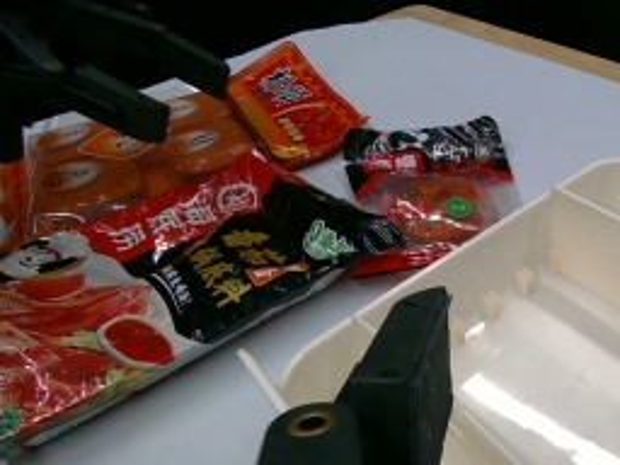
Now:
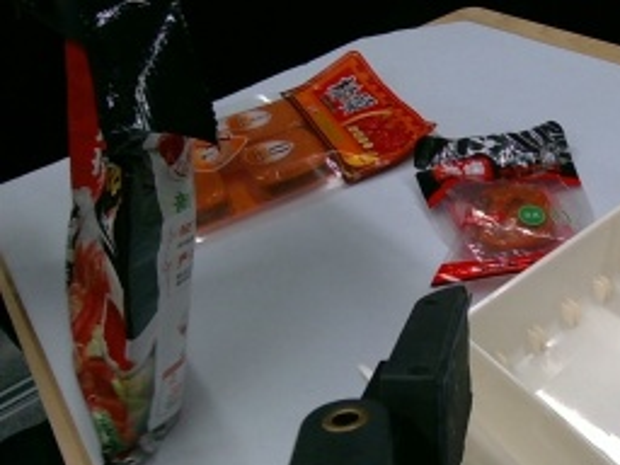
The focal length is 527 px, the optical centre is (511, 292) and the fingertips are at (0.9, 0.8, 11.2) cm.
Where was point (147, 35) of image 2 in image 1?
out of view
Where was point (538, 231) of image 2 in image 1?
[464, 223]
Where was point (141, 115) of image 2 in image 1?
out of view
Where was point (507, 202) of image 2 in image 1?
[435, 194]
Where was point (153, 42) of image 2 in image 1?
out of view
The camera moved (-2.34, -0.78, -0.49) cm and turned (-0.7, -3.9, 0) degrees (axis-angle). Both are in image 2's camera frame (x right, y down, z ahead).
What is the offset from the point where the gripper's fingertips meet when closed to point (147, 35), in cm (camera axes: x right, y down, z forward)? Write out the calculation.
In image 1: out of view, so can't triangulate
Depth by eye ≈ 16.1 cm
Right of the camera = (x − centre x) × depth ÷ focal length = (147 − 511) × 16.1 ÷ 527 = -11.1 cm
Down from the camera = (y − centre y) × depth ÷ focal length = (35 − 292) × 16.1 ÷ 527 = -7.9 cm
Offset = (right, down, depth) − fingertips = (-11.1, -7.9, 16.1) − (0.9, 0.8, 11.2) = (-12.0, -8.7, 4.9) cm
Between the fingers? no
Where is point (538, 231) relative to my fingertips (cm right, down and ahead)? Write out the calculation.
In image 1: (464, 223)
Lens distortion: small
With the camera's turn undone = (464, 223) rotated by (0.7, 3.9, 0) degrees = (500, 217)
Disparity in x = 500 − 538 = -38 px
Pixels from centre = 500 − 511 = -11 px
Depth = (focal length × move right − pixels from centre × move ahead) ÷ disparity = (527 × (-2.34) − (-11) × (-0.49)) ÷ (-38) = (-1233.18 − 5.39) ÷ (-38) = -1238.57 ÷ (-38) = 32.6 cm
Right of the camera = (x − centre x) × depth ÷ focal length = (538 − 511) × 32.6 ÷ 527 = 1.7 cm
Down from the camera = (y − centre y) × depth ÷ focal length = (231 − 292) × 32.6 ÷ 527 = -3.8 cm
Offset = (right, down, depth) − fingertips = (1.7, -3.8, 32.6) − (0.9, 0.8, 11.2) = (0.8, -4.6, 21.4) cm
Between the fingers? no
